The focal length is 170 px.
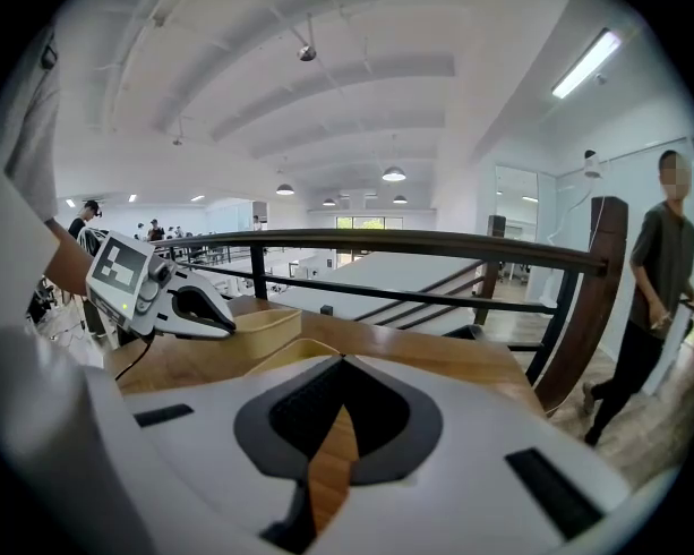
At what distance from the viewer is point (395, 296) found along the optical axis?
65.6 centimetres

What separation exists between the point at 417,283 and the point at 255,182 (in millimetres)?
5865

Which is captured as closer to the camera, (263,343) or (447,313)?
(263,343)

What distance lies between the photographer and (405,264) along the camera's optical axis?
2177mm

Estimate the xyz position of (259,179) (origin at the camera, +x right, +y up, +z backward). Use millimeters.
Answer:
(-2963, 3346, -4963)

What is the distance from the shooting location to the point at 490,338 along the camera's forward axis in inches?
68.63

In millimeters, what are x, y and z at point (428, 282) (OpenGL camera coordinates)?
(1035, -66, -2060)

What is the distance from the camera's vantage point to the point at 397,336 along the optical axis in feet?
1.52

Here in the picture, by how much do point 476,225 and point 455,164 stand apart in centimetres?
161.5

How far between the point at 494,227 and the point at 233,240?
237.5cm

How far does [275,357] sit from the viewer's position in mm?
288

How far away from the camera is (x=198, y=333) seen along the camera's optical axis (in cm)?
16.9

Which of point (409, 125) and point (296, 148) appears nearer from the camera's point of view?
point (409, 125)

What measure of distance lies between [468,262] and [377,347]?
2.06 metres

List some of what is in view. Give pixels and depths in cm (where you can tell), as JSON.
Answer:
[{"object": "person", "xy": [658, 285]}, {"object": "black iron railing", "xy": [431, 245], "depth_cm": 52.5}]

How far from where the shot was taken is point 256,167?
186.11 inches

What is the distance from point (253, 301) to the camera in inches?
25.76

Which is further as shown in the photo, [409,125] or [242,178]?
[242,178]
